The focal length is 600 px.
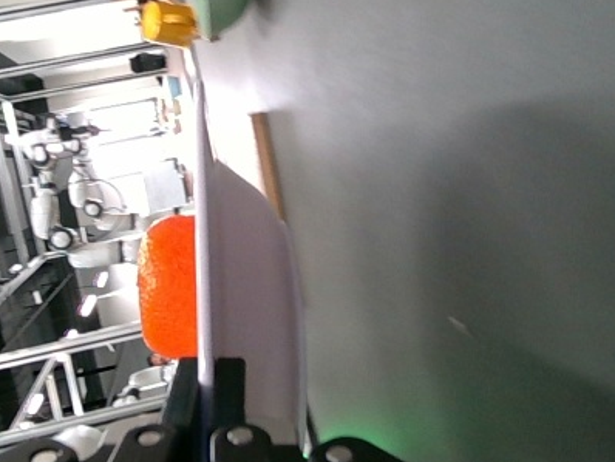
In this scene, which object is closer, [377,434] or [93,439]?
[377,434]

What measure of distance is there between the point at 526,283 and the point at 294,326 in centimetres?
9.3

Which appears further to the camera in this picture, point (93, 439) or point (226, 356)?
point (93, 439)

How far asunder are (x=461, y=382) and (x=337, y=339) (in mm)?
255

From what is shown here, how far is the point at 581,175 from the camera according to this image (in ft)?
0.606

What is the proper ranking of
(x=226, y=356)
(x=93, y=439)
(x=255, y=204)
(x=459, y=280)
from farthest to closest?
(x=93, y=439), (x=459, y=280), (x=255, y=204), (x=226, y=356)

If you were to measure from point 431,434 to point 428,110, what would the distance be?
0.635 ft

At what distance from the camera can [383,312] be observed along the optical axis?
15.78 inches

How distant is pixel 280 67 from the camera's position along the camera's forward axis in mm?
540

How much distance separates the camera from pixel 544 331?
223 millimetres

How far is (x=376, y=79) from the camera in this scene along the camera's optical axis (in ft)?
1.066

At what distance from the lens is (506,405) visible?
0.262 m

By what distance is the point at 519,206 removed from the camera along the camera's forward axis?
0.721 ft

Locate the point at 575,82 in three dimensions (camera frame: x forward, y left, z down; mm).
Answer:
(177, -76, -43)

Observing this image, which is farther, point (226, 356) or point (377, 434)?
point (377, 434)

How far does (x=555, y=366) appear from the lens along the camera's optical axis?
0.222m

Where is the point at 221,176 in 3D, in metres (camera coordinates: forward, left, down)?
(0.188, 0.027, -0.017)

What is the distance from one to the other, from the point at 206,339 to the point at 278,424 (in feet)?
0.115

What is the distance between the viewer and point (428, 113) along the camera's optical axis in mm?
272

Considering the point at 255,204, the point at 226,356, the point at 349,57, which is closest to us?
the point at 226,356

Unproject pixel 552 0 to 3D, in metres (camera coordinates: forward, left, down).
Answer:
(0.178, -0.071, -0.067)

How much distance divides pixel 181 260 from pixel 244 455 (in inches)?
3.84

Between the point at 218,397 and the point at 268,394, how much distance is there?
0.032m
